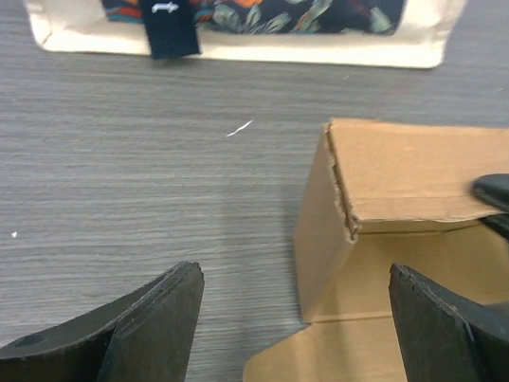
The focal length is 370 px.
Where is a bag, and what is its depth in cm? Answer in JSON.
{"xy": [342, 32], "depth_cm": 30.7}
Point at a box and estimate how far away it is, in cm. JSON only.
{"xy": [389, 201], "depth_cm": 14.4}
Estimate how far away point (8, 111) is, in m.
0.25
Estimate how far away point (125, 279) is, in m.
0.22
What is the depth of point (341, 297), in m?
0.23
